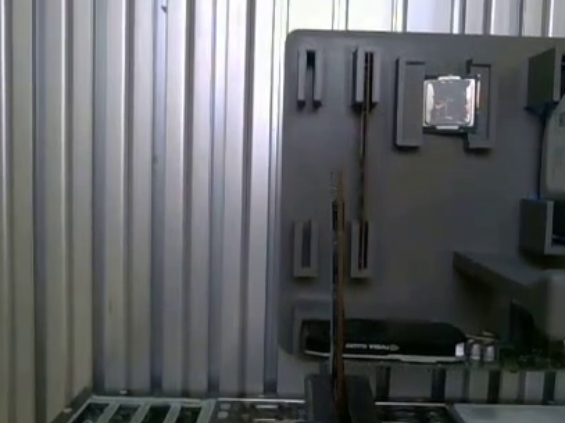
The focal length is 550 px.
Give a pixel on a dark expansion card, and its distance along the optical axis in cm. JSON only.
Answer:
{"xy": [394, 340], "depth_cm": 29.7}

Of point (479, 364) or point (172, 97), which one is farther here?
point (172, 97)

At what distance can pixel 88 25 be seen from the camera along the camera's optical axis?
0.361m

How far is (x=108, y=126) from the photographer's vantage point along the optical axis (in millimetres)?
365

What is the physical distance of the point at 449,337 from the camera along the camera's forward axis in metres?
0.301

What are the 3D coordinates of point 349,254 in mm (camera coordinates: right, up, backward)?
(43, -28, -352)

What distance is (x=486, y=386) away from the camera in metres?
0.378

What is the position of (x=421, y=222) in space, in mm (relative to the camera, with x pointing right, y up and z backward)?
(92, -7, -361)

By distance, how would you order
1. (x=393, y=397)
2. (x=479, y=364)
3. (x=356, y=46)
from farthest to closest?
(x=393, y=397) > (x=356, y=46) > (x=479, y=364)

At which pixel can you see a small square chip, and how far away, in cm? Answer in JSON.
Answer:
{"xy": [451, 103], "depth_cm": 34.7}

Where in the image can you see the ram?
(335, 280)

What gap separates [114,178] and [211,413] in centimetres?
16.5

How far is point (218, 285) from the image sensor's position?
37.0 centimetres

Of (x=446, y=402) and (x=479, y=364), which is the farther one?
(x=446, y=402)

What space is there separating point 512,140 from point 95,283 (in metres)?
0.294

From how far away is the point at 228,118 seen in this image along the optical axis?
0.364m

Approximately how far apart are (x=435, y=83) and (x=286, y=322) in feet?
0.604

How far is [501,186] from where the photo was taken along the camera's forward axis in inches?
14.14

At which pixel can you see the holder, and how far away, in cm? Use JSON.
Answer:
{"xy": [410, 232], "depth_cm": 36.2}

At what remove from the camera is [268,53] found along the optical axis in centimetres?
36.1

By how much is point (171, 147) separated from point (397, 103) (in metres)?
0.150
